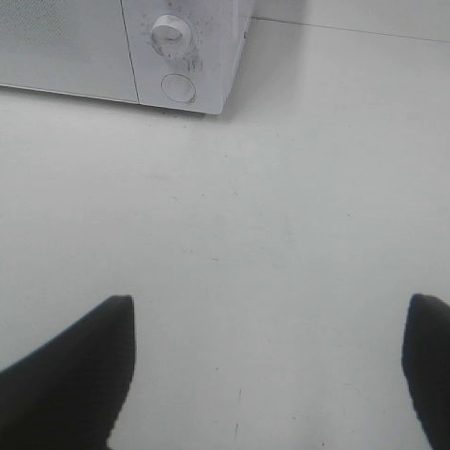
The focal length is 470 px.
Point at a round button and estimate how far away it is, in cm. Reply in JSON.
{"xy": [179, 88], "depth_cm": 49.5}
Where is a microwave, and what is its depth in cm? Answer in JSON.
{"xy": [166, 53], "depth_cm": 44.5}
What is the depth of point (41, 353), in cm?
8.7
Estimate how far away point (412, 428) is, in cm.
34.2
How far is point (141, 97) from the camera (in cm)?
51.1
